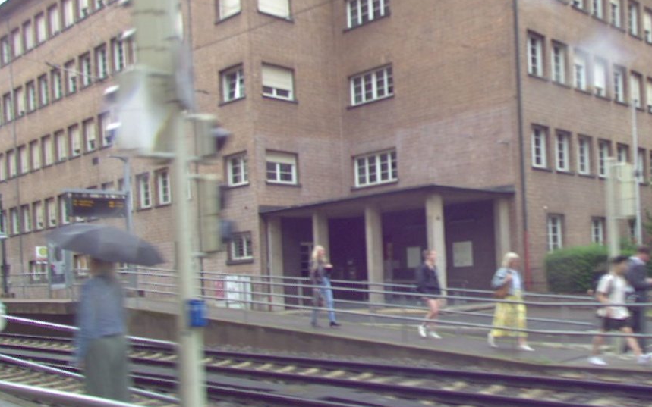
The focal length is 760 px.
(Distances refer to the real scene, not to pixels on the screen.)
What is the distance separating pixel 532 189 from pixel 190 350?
23469 millimetres

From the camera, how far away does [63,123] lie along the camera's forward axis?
43272mm

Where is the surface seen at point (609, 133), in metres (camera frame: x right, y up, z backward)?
(12.19, 3.00, -31.81)

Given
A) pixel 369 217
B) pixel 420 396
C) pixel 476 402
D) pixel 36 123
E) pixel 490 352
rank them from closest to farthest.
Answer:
pixel 476 402
pixel 420 396
pixel 490 352
pixel 369 217
pixel 36 123

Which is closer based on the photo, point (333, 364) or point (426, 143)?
point (333, 364)

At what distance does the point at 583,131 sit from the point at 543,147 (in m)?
2.88

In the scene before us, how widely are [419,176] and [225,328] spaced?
1474 centimetres

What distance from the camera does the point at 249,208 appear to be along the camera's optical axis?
101 ft

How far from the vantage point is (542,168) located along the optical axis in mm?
28652

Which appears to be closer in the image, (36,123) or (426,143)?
(426,143)

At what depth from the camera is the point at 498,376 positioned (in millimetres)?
10388

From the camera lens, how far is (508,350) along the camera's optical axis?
12649 millimetres

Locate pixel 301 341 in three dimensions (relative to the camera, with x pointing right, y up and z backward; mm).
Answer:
(-458, -2692, -15142)

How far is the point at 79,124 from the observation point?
137 ft

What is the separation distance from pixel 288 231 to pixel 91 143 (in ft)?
50.1

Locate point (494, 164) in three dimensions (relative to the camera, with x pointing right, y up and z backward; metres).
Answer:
(6.20, 1.39, -27.46)

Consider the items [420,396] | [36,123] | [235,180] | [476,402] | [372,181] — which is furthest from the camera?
[36,123]

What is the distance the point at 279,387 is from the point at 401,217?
67.2ft

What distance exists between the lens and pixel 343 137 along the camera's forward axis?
110ft

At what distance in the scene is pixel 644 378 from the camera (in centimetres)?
971

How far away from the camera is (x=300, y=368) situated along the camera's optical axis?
44.4 ft

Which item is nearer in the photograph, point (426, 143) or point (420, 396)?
point (420, 396)

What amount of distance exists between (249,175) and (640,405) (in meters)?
23.5
